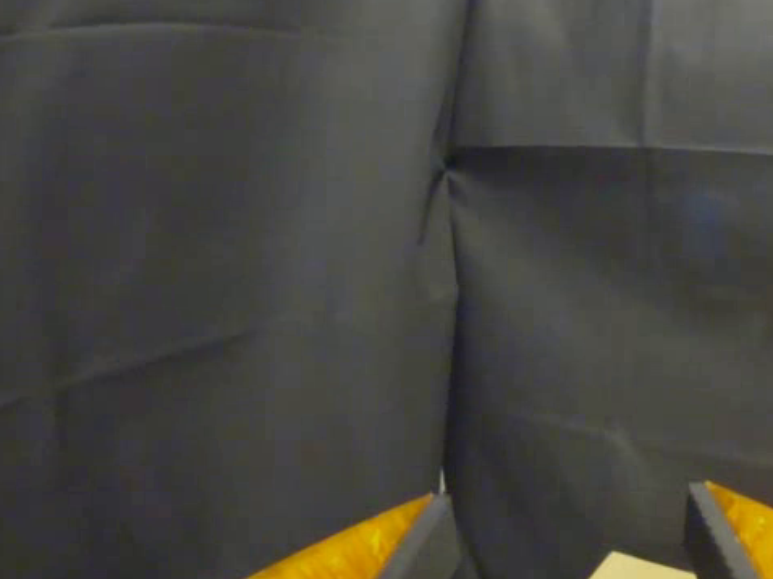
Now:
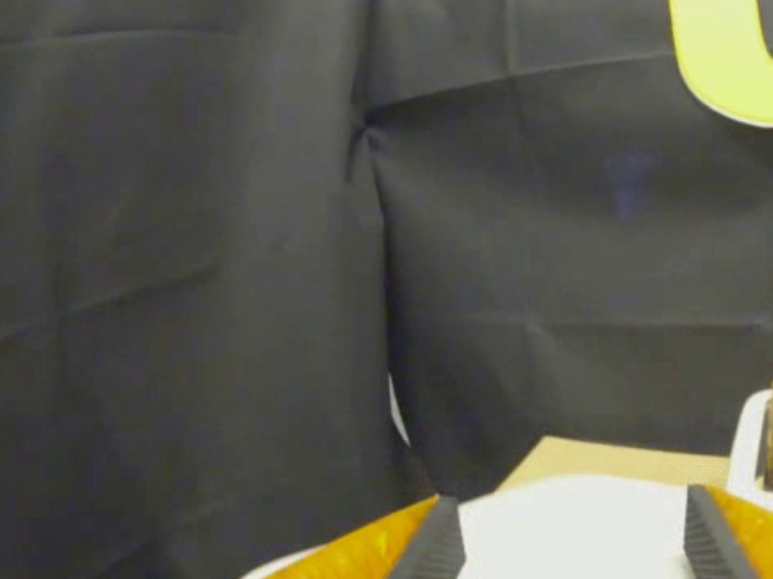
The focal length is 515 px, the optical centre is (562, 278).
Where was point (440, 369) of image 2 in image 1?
[498, 458]
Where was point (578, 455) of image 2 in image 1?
[646, 575]
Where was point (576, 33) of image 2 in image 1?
[741, 102]
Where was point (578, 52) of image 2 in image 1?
[740, 129]
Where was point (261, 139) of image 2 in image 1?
[314, 182]
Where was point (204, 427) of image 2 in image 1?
[225, 514]
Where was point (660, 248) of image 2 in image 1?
out of view
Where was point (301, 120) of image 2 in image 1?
[369, 158]
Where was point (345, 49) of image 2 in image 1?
[433, 68]
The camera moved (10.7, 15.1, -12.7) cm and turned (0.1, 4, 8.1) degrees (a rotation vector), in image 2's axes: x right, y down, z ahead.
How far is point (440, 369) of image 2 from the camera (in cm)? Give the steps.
Same point in image 1: (498, 458)
Lens distortion: too large to triangulate
Estimated depth ≈ 87.1 cm
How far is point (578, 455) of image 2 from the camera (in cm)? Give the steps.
Same point in image 1: (646, 575)
Lens distortion: too large to triangulate
Estimated depth ≈ 72.3 cm
